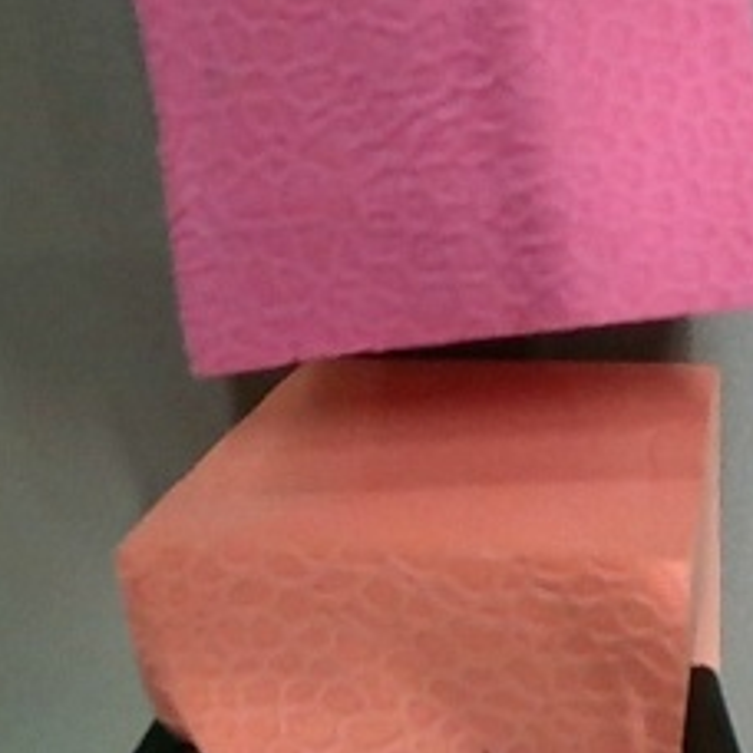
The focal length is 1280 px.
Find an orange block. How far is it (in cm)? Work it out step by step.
Pixel: (427, 596)
Endpoints: (156, 705), (681, 705)
Apparent span = 681 - 156 = 525 px
Actual span ~ 5.5 cm
Depth = focal length * actual span / apparent span = 1280 * 5.5 / 525 = 13.4 cm
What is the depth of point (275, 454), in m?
0.15
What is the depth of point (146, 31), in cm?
13.8
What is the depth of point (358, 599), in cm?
12.9
